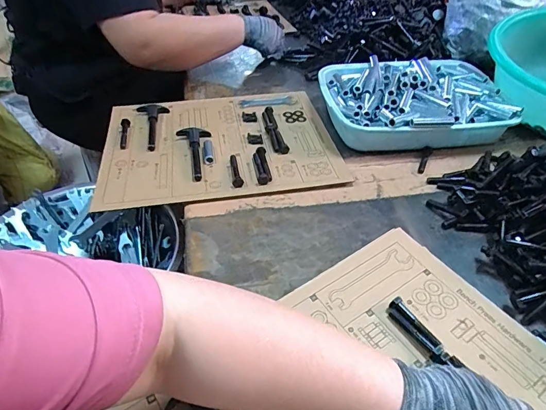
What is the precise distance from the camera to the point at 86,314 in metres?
0.20

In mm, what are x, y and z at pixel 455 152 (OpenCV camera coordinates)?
(309, -89, 666)

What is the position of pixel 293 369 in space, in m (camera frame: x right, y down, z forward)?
(0.013, 0.107, 0.256)

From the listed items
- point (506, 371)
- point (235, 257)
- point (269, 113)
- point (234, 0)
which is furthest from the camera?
point (234, 0)

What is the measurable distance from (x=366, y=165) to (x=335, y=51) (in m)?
0.39

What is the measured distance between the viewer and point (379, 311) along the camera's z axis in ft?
1.36

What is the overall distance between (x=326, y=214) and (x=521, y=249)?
23.6 cm

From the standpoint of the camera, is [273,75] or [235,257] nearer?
[235,257]

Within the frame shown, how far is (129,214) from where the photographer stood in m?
0.72

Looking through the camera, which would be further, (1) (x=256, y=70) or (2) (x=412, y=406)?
(1) (x=256, y=70)

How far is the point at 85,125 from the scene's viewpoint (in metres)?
1.04

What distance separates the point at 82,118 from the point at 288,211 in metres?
0.73

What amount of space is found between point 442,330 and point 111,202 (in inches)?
17.59

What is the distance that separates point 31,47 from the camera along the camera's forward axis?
3.179ft

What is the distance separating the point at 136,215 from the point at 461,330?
558 mm

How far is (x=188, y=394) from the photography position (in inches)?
10.20

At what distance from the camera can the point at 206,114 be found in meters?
0.75

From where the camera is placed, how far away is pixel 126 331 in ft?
0.71

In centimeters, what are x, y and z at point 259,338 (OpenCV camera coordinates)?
(-0.9, 8.5, 25.1)

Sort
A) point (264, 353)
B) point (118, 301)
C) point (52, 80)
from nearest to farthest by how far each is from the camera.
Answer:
point (118, 301) → point (264, 353) → point (52, 80)

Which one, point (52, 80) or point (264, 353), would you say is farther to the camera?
point (52, 80)

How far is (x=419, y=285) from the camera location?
1.453ft

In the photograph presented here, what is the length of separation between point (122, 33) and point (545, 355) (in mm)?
836
